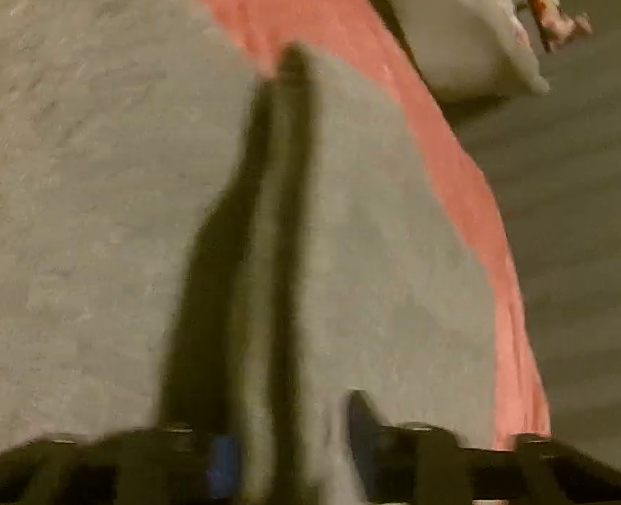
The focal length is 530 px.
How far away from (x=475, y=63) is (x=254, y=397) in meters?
1.419

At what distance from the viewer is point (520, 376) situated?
2.078ft

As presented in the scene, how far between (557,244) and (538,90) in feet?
1.476

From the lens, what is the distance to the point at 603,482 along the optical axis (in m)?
0.075

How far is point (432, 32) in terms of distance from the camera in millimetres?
1310

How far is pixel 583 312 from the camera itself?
1.298 m

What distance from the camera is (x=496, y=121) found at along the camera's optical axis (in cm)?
169.9

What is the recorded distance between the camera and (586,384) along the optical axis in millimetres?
1217

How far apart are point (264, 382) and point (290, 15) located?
25.5 centimetres

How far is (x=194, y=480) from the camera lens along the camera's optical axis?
88mm

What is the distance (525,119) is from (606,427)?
1012 mm

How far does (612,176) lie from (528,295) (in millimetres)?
455

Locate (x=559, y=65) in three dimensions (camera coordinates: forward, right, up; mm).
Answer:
(1645, 880, 663)

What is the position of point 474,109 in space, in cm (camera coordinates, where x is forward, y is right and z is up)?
(177.0, 57.9, 50.7)

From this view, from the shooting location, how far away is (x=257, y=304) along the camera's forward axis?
0.459 feet

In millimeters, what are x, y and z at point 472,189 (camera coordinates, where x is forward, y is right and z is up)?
(657, 207, 81)

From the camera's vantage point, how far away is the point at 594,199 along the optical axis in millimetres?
1402
